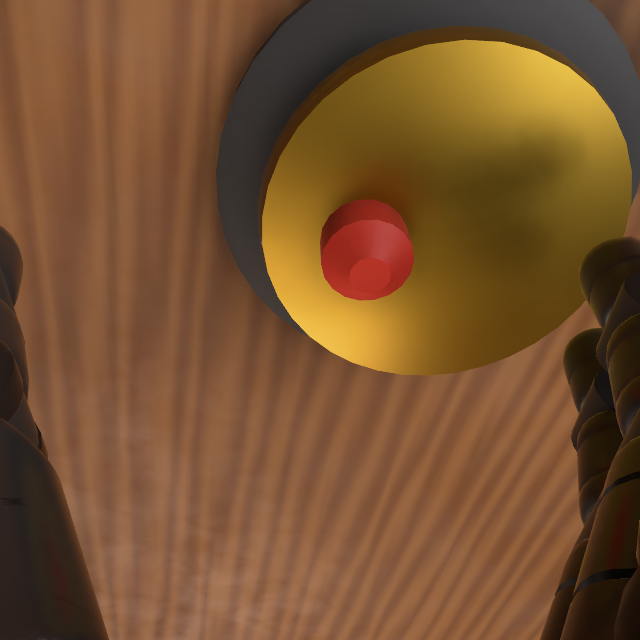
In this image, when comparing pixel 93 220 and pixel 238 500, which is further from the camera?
pixel 238 500

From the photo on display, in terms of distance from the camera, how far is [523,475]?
334mm

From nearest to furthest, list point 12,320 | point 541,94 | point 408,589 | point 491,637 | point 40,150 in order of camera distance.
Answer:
point 12,320 → point 541,94 → point 40,150 → point 408,589 → point 491,637

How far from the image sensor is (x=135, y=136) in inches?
8.45

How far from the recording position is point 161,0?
189mm

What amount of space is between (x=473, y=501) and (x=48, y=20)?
12.57 inches

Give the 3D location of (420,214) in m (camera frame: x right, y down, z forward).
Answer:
(0.031, -0.033, 0.179)

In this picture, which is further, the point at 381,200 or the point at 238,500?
the point at 238,500

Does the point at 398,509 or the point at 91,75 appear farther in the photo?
the point at 398,509

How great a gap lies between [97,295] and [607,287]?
204mm

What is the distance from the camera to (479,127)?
166 millimetres

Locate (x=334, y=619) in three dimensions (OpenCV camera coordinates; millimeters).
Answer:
(11, 222, 426)

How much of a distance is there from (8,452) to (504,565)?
0.38 meters

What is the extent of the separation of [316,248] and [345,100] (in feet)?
0.15

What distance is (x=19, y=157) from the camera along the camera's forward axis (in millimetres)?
218

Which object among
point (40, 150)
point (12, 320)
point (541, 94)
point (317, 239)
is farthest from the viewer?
point (40, 150)

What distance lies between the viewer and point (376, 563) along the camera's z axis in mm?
384

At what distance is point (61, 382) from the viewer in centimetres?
28.5

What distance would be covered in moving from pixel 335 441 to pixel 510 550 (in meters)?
0.16

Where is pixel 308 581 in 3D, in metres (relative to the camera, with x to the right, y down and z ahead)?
(-0.008, 0.180, 0.395)

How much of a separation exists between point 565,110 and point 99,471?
29.1cm

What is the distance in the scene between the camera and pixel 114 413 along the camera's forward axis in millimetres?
298

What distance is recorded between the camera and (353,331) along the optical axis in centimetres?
21.1
